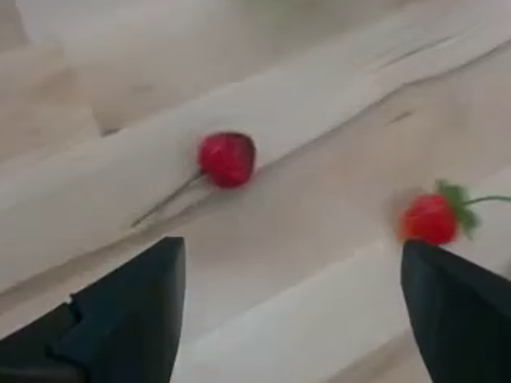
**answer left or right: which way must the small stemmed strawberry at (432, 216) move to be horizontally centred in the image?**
Left.

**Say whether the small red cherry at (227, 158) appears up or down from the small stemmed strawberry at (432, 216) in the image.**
Up.

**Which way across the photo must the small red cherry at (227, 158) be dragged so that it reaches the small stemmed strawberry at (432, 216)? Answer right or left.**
Right.

